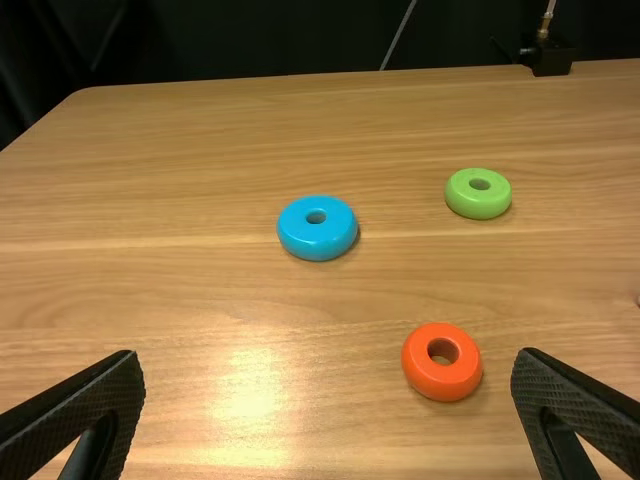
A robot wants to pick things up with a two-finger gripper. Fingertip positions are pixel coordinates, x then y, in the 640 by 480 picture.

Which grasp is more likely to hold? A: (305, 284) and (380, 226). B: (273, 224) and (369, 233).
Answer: B

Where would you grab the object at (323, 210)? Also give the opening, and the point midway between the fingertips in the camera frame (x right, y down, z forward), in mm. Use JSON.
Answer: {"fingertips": [[265, 238], [370, 229]], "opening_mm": 83, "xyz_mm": [-4, -3, 308]}

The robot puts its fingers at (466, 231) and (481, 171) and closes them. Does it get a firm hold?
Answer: Yes

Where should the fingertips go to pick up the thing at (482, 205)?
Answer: [[432, 191], [523, 208]]

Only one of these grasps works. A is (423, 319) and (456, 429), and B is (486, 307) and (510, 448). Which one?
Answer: A

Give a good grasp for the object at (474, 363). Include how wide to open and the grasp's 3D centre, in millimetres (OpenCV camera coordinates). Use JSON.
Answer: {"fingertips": [[384, 349], [499, 390]], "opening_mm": 64, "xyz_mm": [65, 73, 219]}

